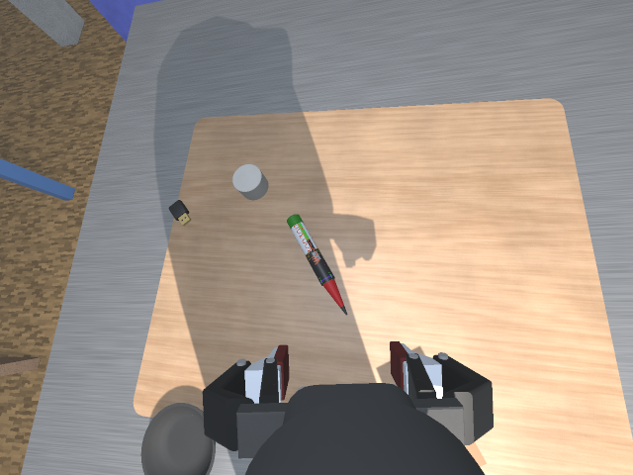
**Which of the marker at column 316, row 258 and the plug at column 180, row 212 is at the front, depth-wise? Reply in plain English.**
The marker, it seems.

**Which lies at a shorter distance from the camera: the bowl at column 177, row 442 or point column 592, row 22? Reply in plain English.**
The bowl at column 177, row 442 sits closer.

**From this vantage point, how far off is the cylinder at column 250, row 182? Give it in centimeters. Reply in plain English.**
28.5 cm from the camera.

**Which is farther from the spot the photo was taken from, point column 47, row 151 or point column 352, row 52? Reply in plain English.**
It would be point column 47, row 151.

